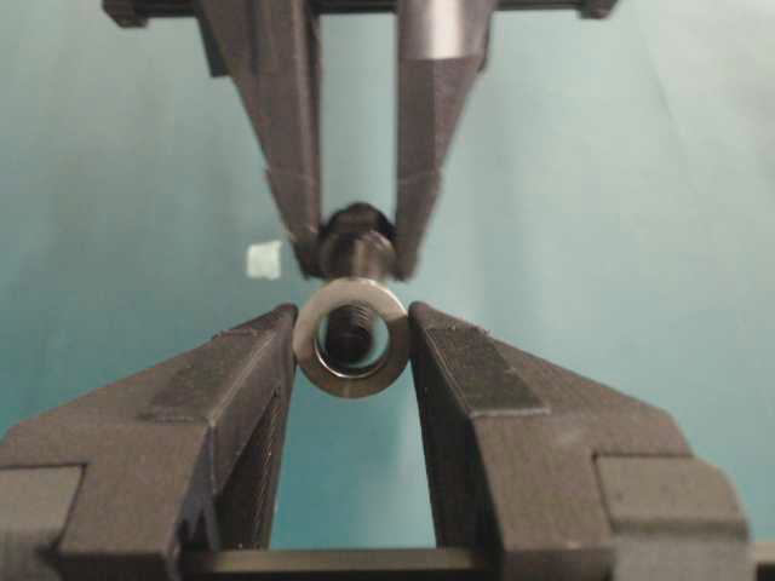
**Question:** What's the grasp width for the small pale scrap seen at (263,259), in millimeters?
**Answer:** approx. 12 mm

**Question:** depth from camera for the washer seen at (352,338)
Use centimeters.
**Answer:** approx. 15.8 cm

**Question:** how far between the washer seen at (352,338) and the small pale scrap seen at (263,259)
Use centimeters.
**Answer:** approx. 11.3 cm

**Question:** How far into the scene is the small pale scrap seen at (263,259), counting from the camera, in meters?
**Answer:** approx. 0.264 m

